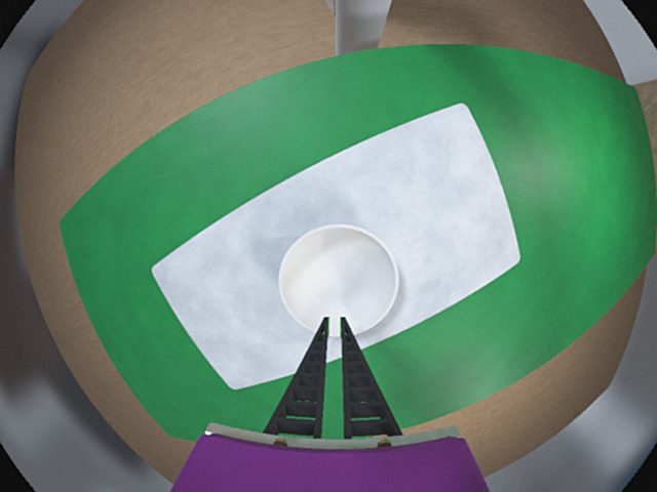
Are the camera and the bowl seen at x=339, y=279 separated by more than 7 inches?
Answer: yes
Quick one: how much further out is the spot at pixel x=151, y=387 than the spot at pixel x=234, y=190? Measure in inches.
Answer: 3.0
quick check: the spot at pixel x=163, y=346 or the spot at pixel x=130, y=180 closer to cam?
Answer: spot at pixel x=130, y=180
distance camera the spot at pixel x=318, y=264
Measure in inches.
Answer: 10.2
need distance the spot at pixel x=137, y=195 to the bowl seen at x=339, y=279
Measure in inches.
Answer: 11.9
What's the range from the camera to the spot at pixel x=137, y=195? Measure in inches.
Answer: 10.0
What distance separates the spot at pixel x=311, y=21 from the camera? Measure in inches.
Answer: 37.7
